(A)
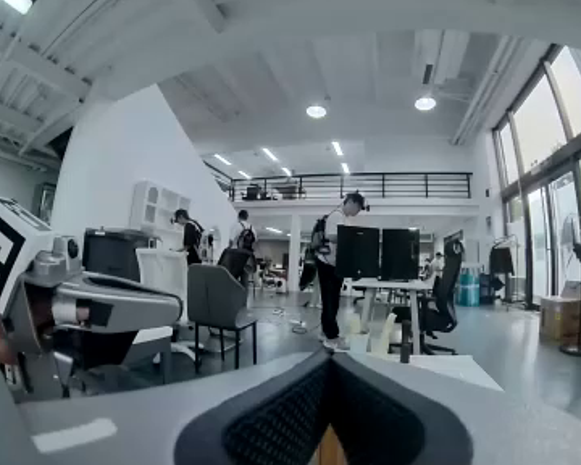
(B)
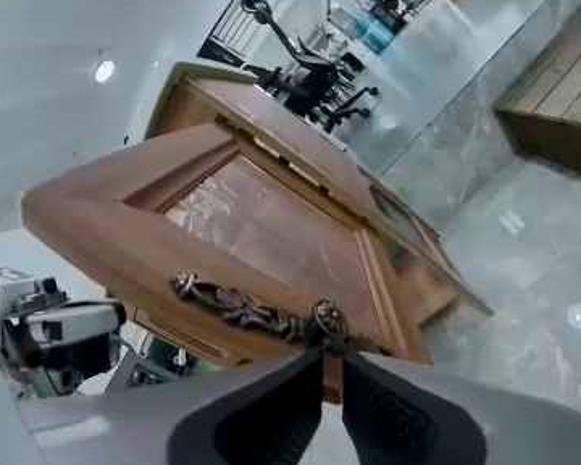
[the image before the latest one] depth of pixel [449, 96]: 4.58 m.
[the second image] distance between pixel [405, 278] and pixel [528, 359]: 0.33 m.
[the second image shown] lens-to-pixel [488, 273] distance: 0.48 m.
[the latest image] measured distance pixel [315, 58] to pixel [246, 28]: 4.91 m.
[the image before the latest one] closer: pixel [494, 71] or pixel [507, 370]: Pixel [507, 370].
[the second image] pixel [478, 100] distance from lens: 0.51 m.
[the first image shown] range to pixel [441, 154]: 5.77 m.
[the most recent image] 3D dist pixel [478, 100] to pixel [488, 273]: 0.49 m.
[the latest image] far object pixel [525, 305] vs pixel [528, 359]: Pixel [525, 305].
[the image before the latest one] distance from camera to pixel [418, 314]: 1.69 m.
